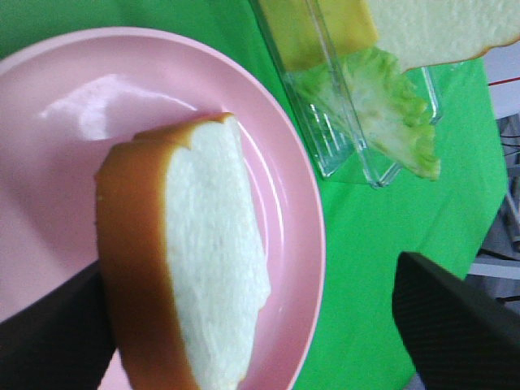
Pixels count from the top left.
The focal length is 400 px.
If you push the plate located at <82, 89> toward the centre of the photo, on which side of it are you, right or left?
a) left
b) right
Answer:
a
Which way should a virtual pan shift the view, left or right, so that the plate located at <82, 89> drifts toward the edge?
a) left
b) right
Answer:
b
Seen from the wrist camera, if the arm fetches the lettuce located at <392, 114> and brings it back to the gripper's starting point, is the trip back a move to the left?
a) no
b) yes
Answer:
b
